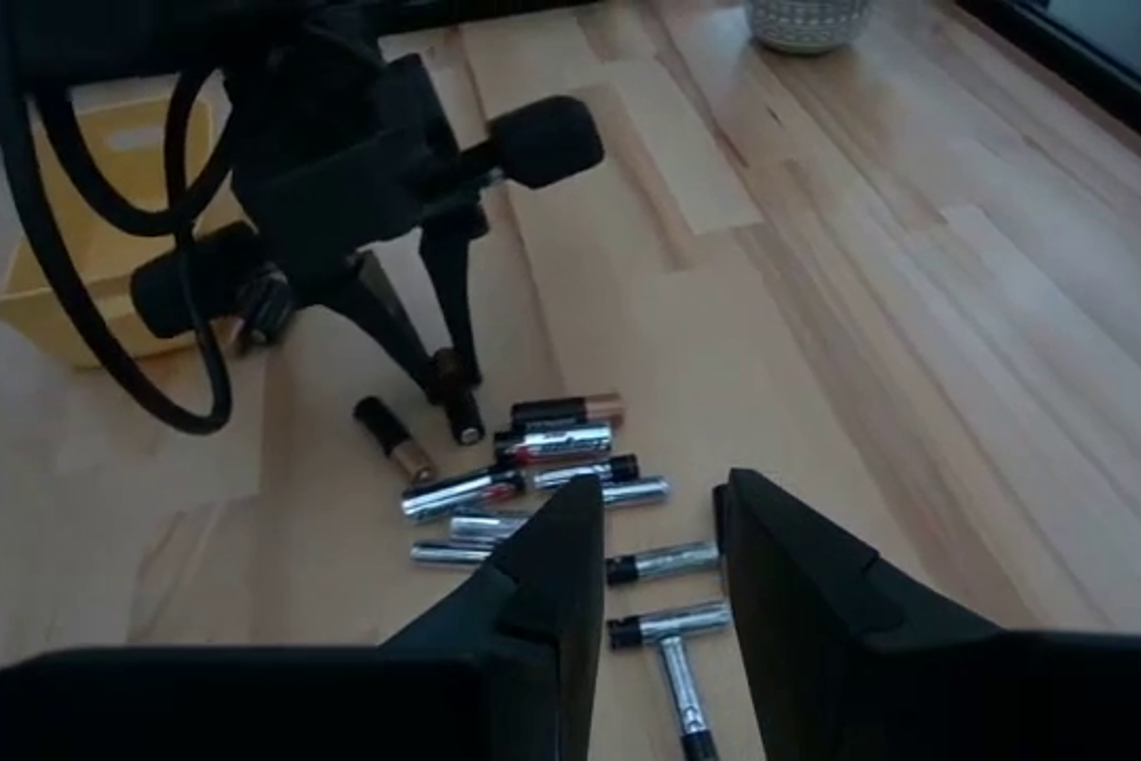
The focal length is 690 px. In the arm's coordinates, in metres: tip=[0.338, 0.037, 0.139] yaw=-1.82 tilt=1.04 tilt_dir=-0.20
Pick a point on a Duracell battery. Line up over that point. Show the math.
Duracell battery: pixel (402, 451)
Spot straight below the gripper: (652, 729)
Gap right in the image: about -0.099 m
Gap up in the image: about 0.107 m
Image right, in the arm's axes = (cos(yaw), sin(yaw)) = (cos(-1.82), sin(-1.82)) = (-0.247, -0.969)
Image up, in the arm's axes = (-sin(yaw), cos(yaw)) = (0.969, -0.247)
Move = gap right * image right + gap up * image up = -0.099 * (-0.247, -0.969) + 0.107 * (0.969, -0.247) = (0.128, 0.070) m
New position = tip + move = (0.338, 0.037) + (0.128, 0.070) = (0.466, 0.107) m
Length of the move = sqrt(0.128^2 + 0.070^2) = 0.146 m
Lined up already (within 0.02 m)? 0.146 >= 0.02, so no
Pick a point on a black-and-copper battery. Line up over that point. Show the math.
Black-and-copper battery: pixel (582, 442)
Spot straight below the gripper: (652, 729)
Gap right in the image: about -0.023 m
Gap up in the image: about 0.108 m
Image right, in the arm's axes = (cos(yaw), sin(yaw)) = (cos(-1.82), sin(-1.82)) = (-0.247, -0.969)
Image up, in the arm's axes = (-sin(yaw), cos(yaw)) = (0.969, -0.247)
Move = gap right * image right + gap up * image up = -0.023 * (-0.247, -0.969) + 0.108 * (0.969, -0.247) = (0.110, -0.004) m
New position = tip + move = (0.338, 0.037) + (0.110, -0.004) = (0.448, 0.033) m
Length of the move = sqrt(0.110^2 + (-0.004)^2) = 0.110 m
Lined up already (within 0.02 m)? 0.110 >= 0.02, so no
